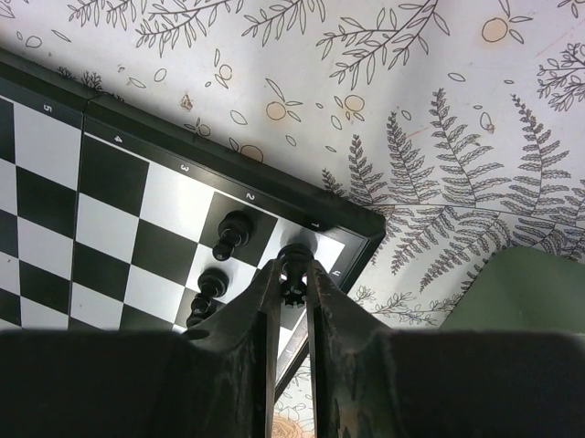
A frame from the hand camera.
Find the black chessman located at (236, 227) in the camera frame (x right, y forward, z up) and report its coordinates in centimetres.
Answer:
(-2.7, 16.2, -0.2)
